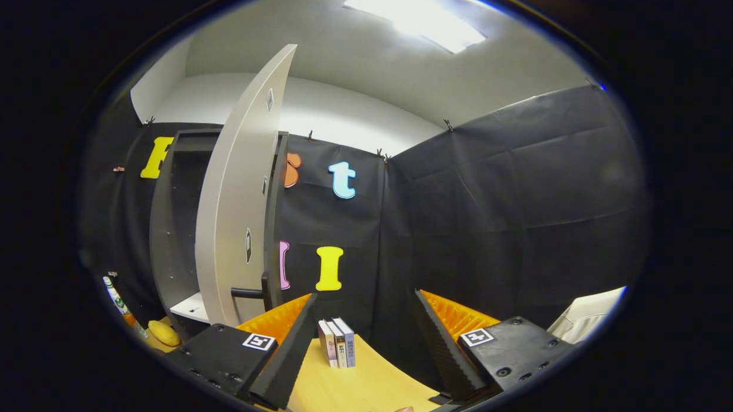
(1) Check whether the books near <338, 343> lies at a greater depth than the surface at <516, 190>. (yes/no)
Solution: no
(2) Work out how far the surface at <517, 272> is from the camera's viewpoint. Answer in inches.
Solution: about 16.6 in
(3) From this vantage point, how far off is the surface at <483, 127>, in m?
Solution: about 0.623 m
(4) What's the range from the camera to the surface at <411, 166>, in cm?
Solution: about 97.9 cm
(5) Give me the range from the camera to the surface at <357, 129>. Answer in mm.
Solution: about 1385 mm
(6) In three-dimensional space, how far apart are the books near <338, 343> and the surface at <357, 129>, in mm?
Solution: about 1503 mm
